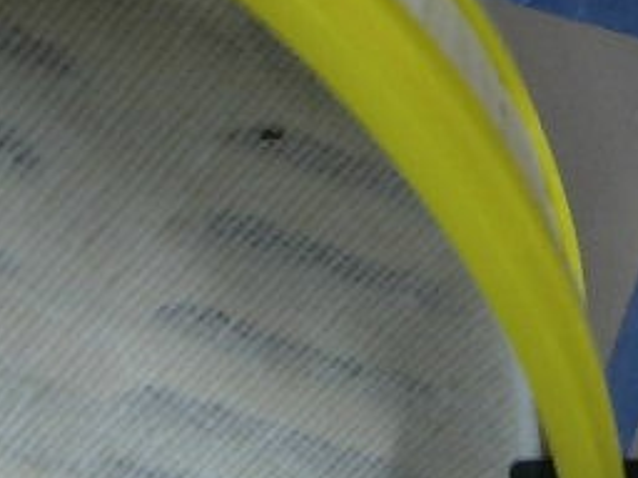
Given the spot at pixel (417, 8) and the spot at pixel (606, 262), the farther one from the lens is the spot at pixel (606, 262).
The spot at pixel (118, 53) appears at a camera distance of 148 mm.
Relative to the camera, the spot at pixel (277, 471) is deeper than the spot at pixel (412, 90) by 61 mm.
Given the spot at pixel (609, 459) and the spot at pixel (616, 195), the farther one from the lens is the spot at pixel (616, 195).
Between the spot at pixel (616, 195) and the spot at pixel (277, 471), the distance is 77 mm.
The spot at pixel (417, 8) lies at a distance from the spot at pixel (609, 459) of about 55 mm.
